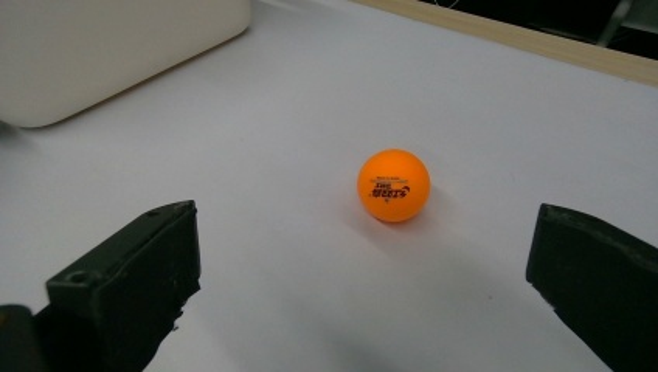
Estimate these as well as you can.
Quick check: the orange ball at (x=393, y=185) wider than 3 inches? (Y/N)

N.

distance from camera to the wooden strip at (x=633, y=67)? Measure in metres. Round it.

0.32 metres.

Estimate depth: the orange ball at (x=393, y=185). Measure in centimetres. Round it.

17 centimetres.

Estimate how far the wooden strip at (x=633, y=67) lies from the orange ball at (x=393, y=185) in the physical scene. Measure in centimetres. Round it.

32 centimetres.

